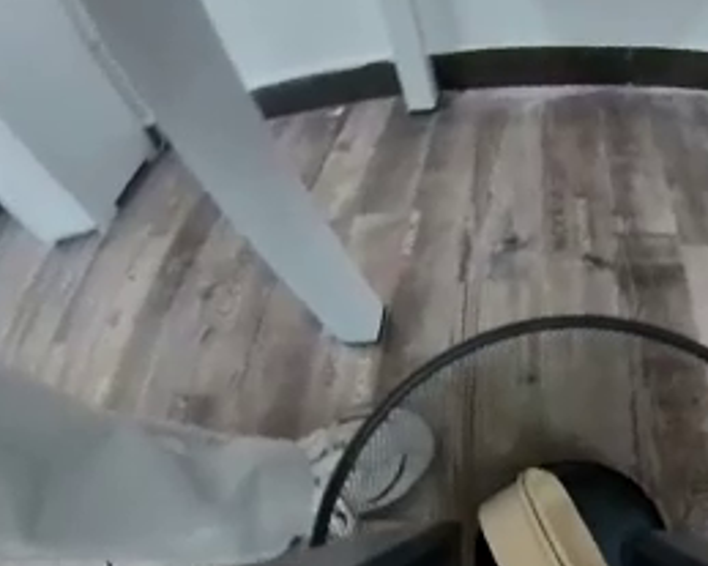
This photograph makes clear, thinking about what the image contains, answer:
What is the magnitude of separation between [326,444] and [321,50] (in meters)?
0.757

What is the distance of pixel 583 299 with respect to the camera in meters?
0.449

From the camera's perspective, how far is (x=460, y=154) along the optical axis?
68.7cm

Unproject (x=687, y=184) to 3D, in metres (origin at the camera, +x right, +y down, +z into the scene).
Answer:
(0.482, -0.168, 0.477)

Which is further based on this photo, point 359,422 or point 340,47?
point 340,47

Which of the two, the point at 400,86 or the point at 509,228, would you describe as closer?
the point at 509,228

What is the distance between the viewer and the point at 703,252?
40.8 cm

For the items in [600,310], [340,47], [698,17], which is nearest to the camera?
[600,310]

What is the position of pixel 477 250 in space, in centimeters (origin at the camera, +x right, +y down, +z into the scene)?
(16.4, -4.7, 55.6)

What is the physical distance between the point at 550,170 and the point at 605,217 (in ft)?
0.427

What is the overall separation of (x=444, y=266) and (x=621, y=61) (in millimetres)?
540

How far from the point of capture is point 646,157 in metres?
0.537

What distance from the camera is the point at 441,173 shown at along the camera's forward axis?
674 millimetres

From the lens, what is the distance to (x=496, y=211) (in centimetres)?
58.2

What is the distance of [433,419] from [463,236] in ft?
0.872

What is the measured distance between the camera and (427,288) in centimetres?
55.2

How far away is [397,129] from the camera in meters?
0.792
